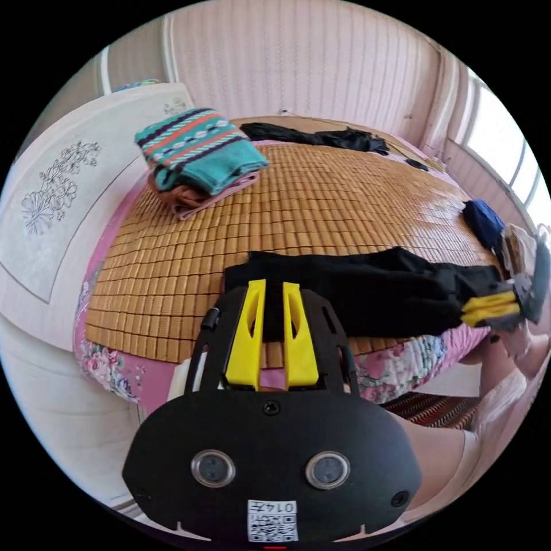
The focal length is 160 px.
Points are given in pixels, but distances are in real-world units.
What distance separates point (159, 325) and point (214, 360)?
27.7 centimetres

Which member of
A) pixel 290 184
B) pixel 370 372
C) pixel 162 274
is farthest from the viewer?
pixel 290 184

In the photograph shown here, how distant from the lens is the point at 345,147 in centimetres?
63.8

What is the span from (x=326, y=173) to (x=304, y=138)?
0.379 meters

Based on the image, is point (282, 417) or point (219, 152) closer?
point (282, 417)

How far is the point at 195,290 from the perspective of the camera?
0.934 ft

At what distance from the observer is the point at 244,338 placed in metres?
0.076

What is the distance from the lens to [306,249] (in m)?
0.317

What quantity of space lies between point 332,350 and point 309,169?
613mm

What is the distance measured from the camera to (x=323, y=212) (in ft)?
1.244

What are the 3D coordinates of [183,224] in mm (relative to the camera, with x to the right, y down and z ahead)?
(-247, -150, 371)

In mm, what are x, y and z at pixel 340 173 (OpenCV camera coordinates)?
(229, -387, 483)

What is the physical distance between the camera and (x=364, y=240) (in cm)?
33.1

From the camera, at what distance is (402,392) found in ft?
0.677

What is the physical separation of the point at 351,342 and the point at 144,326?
1.261 ft

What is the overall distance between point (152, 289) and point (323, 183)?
0.547 m

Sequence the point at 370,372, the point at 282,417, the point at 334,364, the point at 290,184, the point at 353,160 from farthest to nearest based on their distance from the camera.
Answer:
1. the point at 353,160
2. the point at 290,184
3. the point at 370,372
4. the point at 334,364
5. the point at 282,417

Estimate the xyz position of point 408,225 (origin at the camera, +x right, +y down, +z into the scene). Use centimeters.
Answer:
(39.2, -16.6, 37.2)

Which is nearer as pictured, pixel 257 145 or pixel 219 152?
pixel 219 152

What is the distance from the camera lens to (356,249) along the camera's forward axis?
0.319 meters

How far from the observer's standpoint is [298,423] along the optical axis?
0.041 metres

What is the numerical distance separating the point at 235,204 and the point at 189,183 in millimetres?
135
